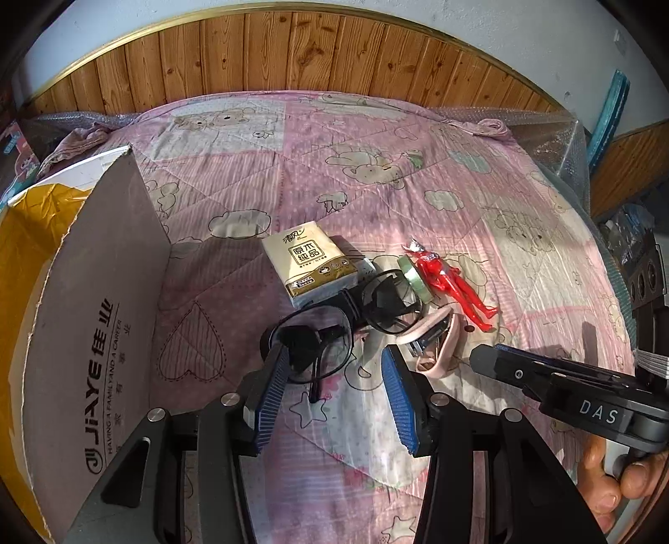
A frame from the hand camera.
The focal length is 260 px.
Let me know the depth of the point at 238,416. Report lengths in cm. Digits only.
7.2
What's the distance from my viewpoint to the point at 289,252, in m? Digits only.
0.202
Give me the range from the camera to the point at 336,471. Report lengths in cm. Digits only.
14.8
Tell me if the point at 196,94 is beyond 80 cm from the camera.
no
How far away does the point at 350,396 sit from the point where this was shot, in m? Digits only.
0.179
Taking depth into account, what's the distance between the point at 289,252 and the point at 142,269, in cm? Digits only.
12.2
